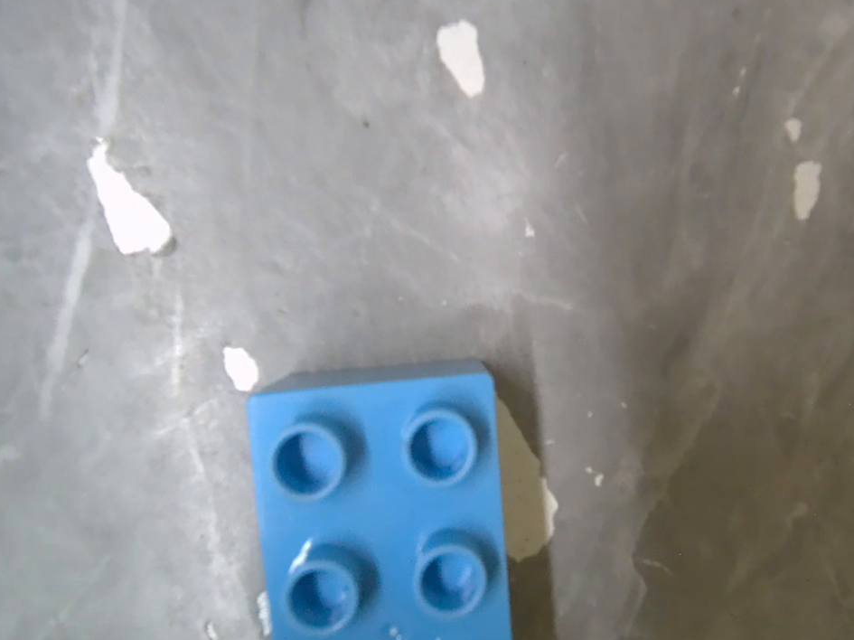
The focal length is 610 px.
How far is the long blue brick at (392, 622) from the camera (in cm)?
8.1
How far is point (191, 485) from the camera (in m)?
0.10
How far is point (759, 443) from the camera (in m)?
0.11
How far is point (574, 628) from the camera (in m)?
0.10
